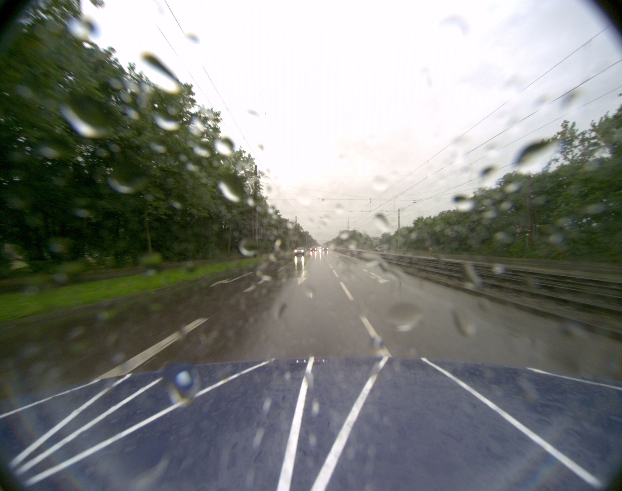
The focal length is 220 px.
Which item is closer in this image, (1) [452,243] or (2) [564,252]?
(2) [564,252]

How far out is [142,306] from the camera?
7.92m

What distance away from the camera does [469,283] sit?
27.9 ft

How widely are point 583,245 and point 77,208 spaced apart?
40139 mm

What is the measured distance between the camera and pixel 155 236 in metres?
19.0

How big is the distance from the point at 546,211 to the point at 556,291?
28501 mm

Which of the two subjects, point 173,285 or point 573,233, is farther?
point 573,233

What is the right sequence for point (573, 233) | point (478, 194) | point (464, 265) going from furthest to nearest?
point (478, 194) → point (573, 233) → point (464, 265)

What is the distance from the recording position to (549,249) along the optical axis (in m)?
24.3

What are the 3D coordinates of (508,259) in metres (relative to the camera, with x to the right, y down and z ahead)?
(22.67, 1.34, 25.28)

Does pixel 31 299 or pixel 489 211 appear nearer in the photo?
pixel 31 299

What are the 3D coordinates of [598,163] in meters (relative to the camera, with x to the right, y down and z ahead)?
(34.03, -10.07, 26.00)

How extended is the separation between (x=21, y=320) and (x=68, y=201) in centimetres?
1035

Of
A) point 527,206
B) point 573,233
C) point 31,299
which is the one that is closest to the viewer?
point 31,299

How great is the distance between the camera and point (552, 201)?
2550 centimetres

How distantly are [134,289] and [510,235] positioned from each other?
127ft

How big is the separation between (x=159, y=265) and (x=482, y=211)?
149 feet

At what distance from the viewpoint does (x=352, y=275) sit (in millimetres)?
11904

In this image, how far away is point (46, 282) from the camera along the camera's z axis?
11122 millimetres

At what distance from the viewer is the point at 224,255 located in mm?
29366

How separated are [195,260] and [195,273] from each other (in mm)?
12328

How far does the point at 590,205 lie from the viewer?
19.9 m

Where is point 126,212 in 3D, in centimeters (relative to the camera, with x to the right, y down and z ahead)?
(-1156, -222, 1362)
